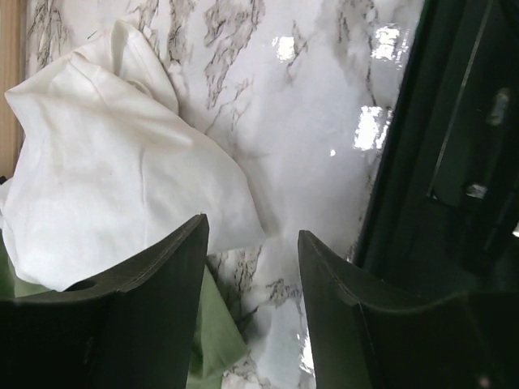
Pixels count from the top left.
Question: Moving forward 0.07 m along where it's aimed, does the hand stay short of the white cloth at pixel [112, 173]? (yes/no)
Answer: no

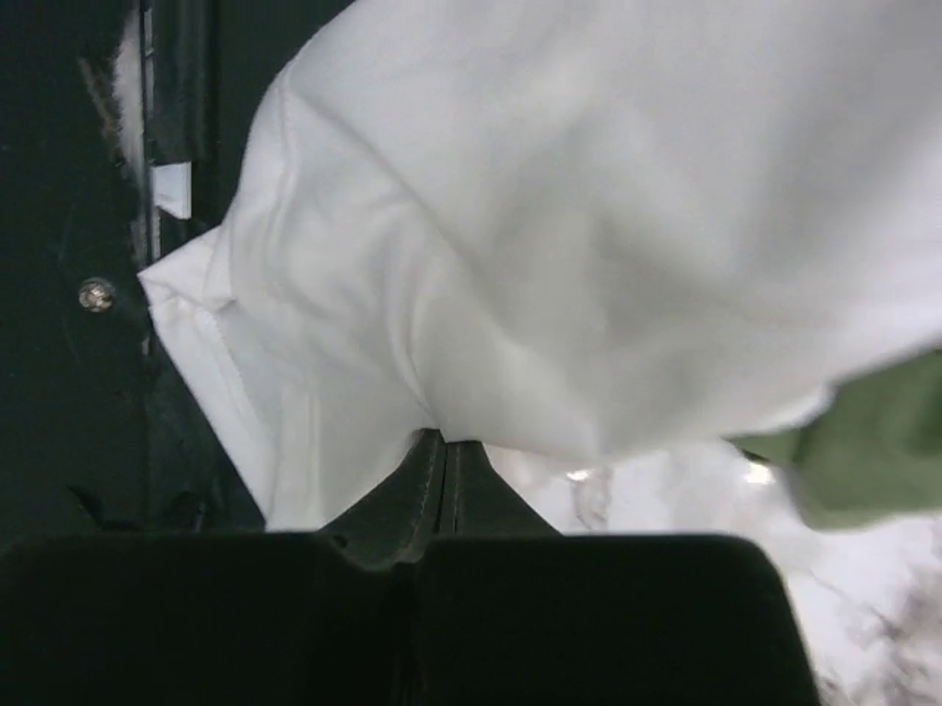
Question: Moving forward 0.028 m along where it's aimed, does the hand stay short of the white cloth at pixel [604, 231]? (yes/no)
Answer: no

